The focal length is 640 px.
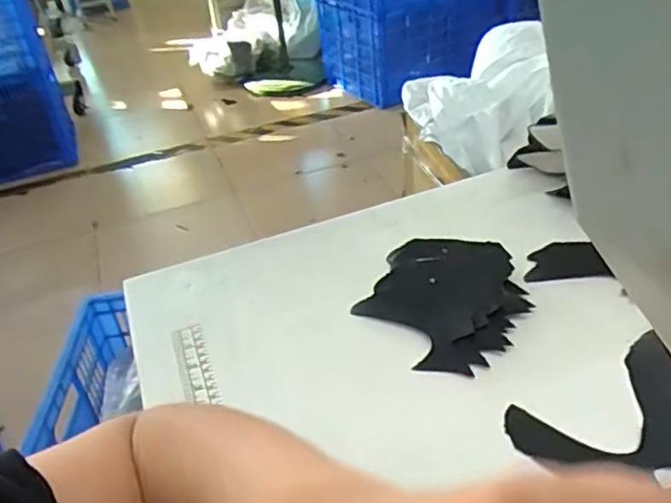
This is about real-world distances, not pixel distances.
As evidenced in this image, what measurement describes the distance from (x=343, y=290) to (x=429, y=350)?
10.3 cm

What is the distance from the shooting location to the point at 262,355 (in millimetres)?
559

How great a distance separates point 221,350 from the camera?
1.855 feet

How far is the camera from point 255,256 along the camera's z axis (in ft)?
2.077

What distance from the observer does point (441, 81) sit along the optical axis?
1108mm

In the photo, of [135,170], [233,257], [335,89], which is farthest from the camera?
[335,89]

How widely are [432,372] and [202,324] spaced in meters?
0.215

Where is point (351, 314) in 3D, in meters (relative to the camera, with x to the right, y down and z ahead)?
(0.014, 0.054, 0.556)

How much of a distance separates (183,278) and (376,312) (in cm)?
19.5

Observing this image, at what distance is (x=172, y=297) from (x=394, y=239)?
0.221 meters

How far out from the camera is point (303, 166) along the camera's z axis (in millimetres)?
2414

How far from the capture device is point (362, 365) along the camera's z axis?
0.523 m

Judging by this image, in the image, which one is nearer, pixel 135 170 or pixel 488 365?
pixel 488 365

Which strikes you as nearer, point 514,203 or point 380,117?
point 514,203

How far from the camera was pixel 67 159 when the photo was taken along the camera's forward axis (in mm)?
2509

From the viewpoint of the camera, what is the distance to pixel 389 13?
2755mm

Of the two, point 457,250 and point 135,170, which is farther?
point 135,170

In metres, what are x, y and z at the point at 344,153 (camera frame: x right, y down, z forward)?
(0.034, -0.371, 2.440)

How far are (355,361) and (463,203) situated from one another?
229 millimetres

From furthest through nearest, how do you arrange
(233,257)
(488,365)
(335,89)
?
(335,89) → (233,257) → (488,365)

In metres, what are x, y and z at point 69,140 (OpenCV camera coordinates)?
(-1.043, -0.437, 2.520)

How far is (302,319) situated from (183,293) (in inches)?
4.87

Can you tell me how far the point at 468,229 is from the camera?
61.5cm
